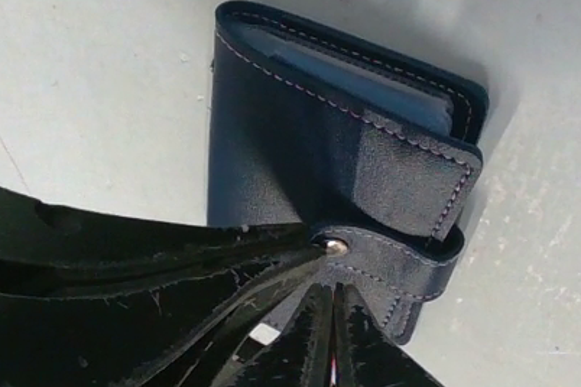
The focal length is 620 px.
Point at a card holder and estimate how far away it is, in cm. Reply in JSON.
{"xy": [346, 123], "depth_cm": 15.3}
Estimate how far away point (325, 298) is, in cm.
13.2
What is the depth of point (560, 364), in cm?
18.9
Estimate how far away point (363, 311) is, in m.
0.123
